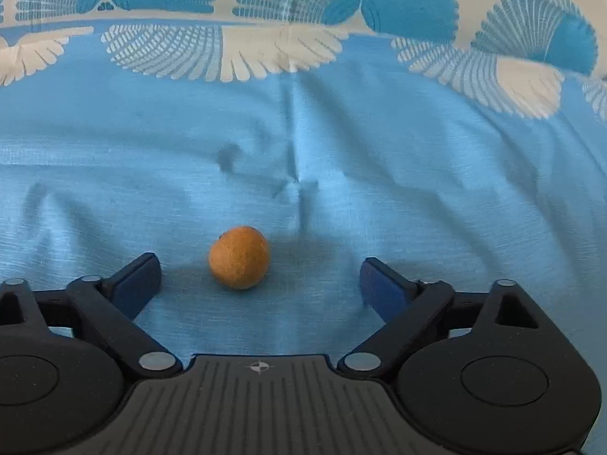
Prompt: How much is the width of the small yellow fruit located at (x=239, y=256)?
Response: I'd say 0.026 metres.

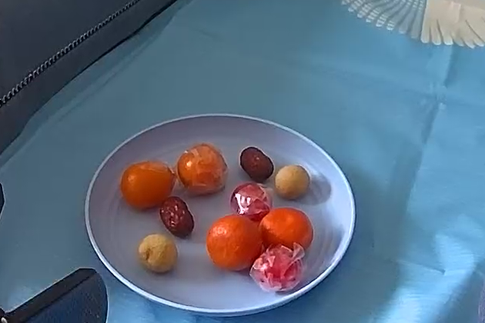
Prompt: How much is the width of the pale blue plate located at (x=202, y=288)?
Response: I'd say 0.189 metres.

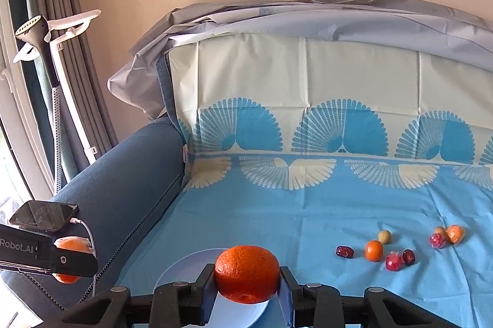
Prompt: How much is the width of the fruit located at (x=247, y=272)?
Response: I'd say 0.029 metres.

